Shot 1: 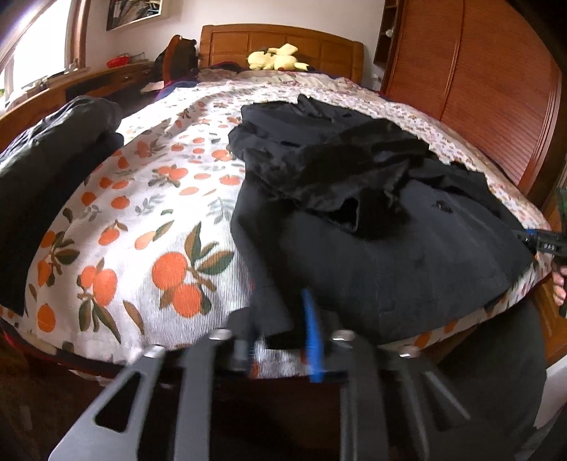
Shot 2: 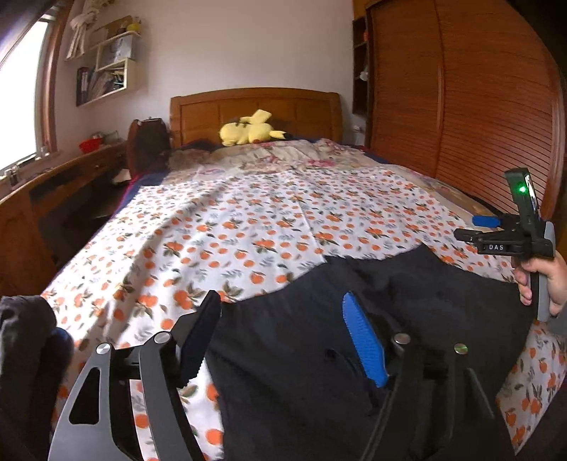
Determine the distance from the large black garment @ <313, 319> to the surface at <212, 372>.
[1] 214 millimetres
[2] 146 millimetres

2

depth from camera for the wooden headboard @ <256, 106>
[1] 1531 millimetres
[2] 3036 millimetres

1

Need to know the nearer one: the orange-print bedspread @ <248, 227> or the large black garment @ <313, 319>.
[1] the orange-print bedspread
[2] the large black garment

2

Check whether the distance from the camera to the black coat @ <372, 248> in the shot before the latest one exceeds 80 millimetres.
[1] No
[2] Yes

2

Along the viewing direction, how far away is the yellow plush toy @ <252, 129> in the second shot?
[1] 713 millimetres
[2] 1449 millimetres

2

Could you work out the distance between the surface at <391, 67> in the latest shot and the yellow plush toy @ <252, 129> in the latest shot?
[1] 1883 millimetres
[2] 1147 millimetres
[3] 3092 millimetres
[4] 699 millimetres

2

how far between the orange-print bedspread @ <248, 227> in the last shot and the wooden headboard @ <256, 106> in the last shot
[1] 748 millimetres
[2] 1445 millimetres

2

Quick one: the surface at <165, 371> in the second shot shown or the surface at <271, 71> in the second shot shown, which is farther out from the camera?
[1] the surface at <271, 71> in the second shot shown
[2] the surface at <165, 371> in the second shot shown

1

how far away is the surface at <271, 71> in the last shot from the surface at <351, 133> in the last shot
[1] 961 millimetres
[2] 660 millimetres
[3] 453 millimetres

1

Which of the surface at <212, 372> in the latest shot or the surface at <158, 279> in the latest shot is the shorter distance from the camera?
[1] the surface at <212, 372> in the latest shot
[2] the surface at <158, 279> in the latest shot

1

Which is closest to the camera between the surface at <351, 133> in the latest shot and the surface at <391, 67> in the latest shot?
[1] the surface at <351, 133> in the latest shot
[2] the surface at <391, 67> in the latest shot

2

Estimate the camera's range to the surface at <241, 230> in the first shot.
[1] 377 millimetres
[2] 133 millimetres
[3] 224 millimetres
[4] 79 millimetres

2

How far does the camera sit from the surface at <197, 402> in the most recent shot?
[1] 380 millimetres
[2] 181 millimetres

2

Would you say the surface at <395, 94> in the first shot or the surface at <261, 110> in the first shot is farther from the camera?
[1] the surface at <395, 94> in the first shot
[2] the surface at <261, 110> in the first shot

1

